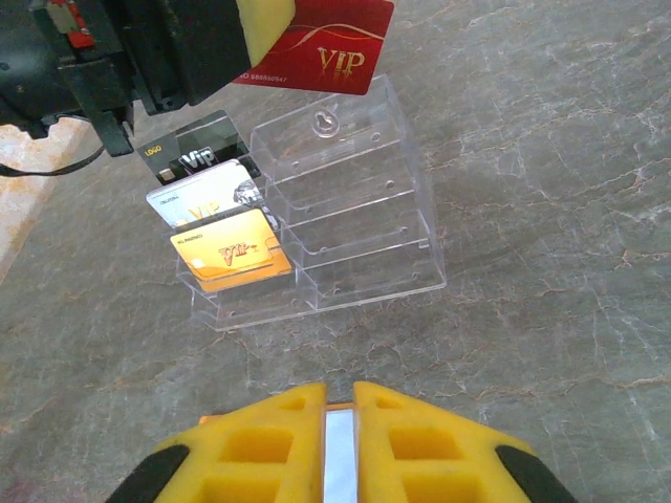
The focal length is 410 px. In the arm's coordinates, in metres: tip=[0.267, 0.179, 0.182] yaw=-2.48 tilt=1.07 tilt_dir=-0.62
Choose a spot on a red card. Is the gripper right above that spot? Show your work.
Red card: at (320, 52)
Where the gripper would land: (484, 455)
Gap right in the image ≈ -0.025 m
Gap up in the image ≈ 0.181 m
Image right, in the arm's axes = (cos(yaw), sin(yaw)) = (cos(-2.48), sin(-2.48)) = (-0.789, -0.614)
Image up, in the arm's axes = (-sin(yaw), cos(yaw)) = (0.614, -0.789)
Move = gap right · image right + gap up · image up = -0.025 · (-0.789, -0.614) + 0.181 · (0.614, -0.789) = (0.131, -0.127) m
New position = tip + move = (0.267, 0.179) + (0.131, -0.127) = (0.398, 0.052) m
Length of the move = √(0.131² + (-0.127)²) = 0.182 m
Lined up (within 0.02 m)? 0.182 ≥ 0.02, so no
